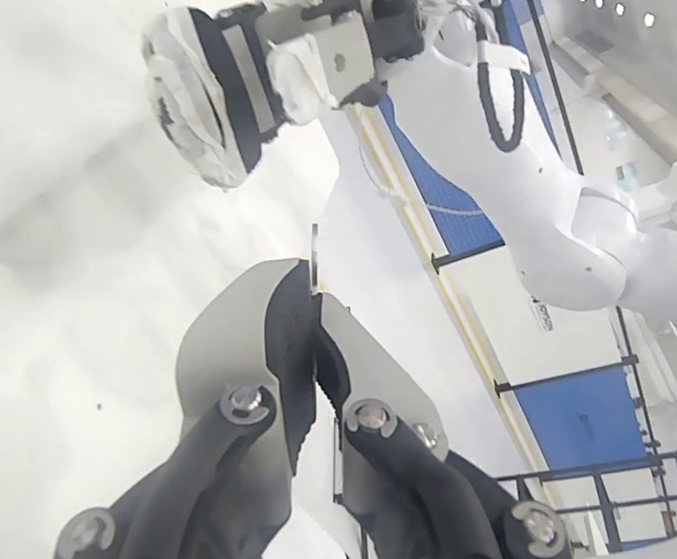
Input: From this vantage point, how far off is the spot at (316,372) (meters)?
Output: Its depth is about 0.119 m.
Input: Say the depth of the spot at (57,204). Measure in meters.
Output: Depth: 0.244 m.
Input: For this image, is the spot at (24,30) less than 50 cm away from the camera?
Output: yes
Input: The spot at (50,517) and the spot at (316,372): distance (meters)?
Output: The distance is about 0.168 m.
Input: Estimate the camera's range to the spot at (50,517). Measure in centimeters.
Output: The depth is 19.6 cm.
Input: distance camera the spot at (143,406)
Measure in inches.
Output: The depth is 10.2 in.
